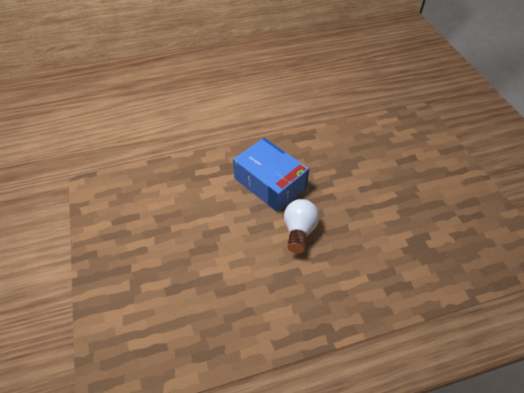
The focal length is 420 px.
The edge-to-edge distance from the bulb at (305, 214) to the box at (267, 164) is 17 millimetres.
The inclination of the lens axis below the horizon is 52°.
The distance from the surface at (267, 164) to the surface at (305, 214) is 113 millimetres.
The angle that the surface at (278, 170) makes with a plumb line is 90°.
